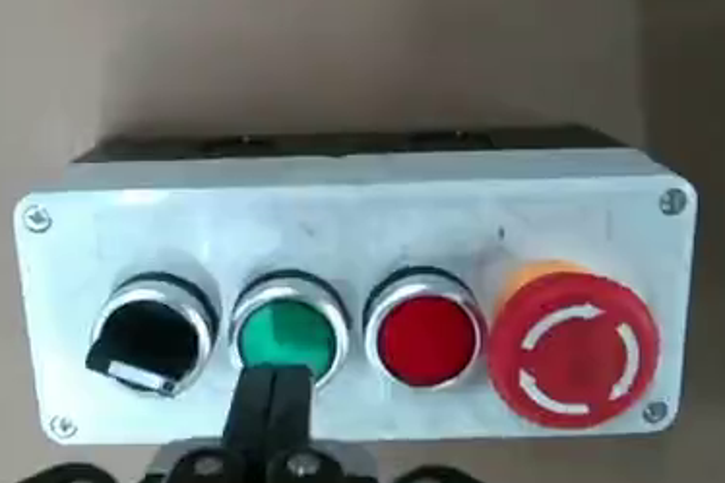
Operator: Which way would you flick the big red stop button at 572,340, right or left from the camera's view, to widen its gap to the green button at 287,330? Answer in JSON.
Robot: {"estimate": "right"}
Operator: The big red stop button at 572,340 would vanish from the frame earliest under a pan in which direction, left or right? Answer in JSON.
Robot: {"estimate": "left"}
